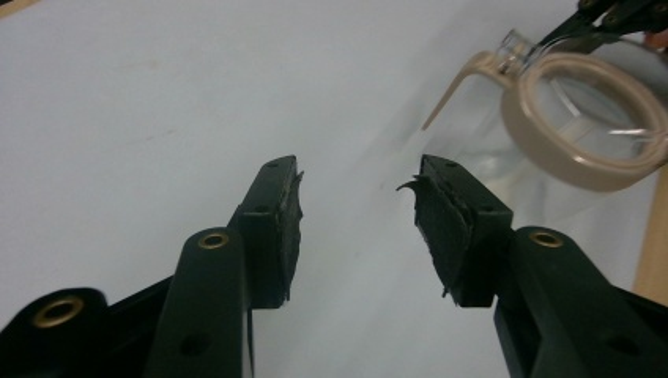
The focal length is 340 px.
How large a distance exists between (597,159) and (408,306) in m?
0.123

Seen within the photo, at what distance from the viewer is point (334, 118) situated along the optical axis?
10.50 inches

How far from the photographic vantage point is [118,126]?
0.786ft

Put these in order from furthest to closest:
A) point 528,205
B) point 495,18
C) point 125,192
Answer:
1. point 495,18
2. point 528,205
3. point 125,192

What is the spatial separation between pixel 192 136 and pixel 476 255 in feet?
0.716

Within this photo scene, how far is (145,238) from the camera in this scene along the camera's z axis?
0.670ft

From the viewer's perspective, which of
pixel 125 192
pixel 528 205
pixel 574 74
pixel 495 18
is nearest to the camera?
pixel 574 74

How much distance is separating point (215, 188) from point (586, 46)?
0.267 metres

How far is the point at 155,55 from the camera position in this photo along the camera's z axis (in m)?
0.277

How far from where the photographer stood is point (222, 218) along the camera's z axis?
21.6 centimetres

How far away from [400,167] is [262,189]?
177 mm

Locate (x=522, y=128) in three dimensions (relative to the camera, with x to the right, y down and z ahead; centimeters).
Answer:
(9.3, -3.0, 16.9)

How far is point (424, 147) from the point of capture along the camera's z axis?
10.41 inches

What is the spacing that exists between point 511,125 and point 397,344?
0.134 m

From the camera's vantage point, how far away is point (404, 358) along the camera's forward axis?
7.48 inches

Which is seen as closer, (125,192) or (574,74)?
(574,74)

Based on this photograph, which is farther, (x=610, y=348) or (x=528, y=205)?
(x=528, y=205)

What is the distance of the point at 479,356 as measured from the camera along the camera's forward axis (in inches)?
7.68

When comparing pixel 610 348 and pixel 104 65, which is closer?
pixel 610 348

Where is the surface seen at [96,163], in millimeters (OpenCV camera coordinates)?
(-157, -17, 224)

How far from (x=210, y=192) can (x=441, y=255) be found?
172 millimetres

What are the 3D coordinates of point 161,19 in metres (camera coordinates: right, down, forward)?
(-0.152, -0.149, 0.298)

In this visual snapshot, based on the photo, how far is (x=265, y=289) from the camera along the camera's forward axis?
83 millimetres
